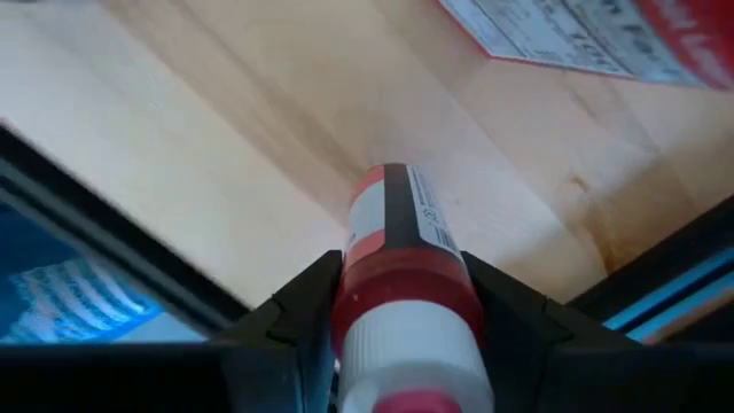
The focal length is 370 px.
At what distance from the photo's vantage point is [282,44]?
5.45 inches

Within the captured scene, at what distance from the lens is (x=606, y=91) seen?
14.3cm

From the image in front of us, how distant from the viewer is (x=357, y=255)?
0.288 ft

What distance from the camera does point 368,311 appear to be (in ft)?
0.239

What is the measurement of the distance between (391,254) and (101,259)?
0.160 meters

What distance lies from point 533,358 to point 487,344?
17 mm

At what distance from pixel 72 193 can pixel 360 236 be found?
14.6 centimetres

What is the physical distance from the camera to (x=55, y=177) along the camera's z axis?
0.162 metres

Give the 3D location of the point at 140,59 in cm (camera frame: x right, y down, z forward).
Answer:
(-8.6, -5.6, 14.2)

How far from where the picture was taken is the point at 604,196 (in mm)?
161

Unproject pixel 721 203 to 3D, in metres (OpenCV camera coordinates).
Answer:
(0.155, 0.000, 0.161)

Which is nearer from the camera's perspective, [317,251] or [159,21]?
[159,21]

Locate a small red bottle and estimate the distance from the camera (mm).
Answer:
(395,270), 77 mm

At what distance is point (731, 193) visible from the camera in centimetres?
15.9

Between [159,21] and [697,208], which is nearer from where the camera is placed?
[159,21]

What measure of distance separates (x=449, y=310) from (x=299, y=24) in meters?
0.114

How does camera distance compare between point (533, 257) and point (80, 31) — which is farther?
point (533, 257)

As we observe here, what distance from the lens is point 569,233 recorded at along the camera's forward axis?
0.552 ft
